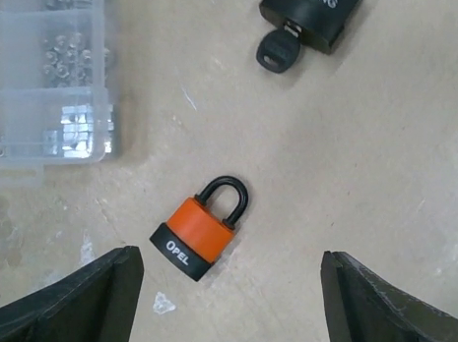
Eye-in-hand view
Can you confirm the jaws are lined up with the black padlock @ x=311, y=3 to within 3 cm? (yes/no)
no
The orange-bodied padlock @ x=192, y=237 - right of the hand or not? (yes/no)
no
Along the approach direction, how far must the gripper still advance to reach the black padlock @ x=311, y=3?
18.3 cm
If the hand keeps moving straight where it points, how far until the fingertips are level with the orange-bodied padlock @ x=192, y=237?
8.6 cm
